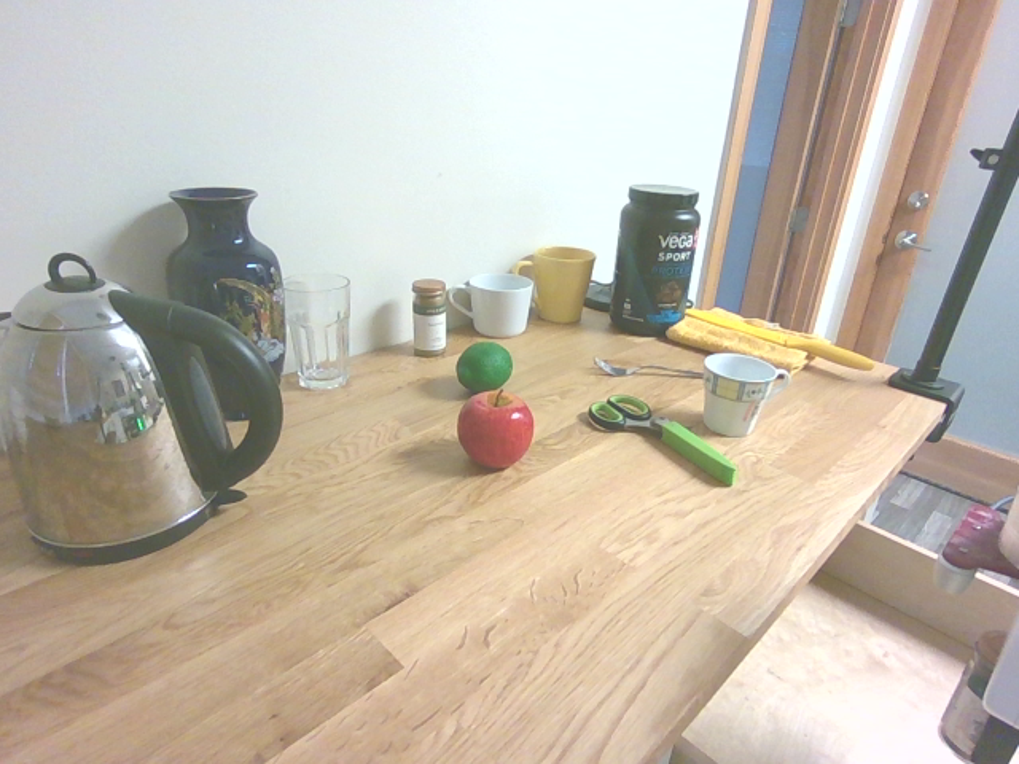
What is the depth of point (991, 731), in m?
0.472
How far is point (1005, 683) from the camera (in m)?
0.398
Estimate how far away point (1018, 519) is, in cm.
43.7
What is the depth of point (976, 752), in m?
0.488
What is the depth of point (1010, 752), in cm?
46.8
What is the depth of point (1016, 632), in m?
0.395
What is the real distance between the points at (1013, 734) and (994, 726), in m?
0.011
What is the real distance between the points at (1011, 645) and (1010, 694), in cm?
3.2
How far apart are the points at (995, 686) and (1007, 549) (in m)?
0.098
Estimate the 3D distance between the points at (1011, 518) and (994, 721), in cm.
15.9
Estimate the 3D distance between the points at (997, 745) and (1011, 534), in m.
0.172
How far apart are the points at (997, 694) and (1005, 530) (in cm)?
11.7
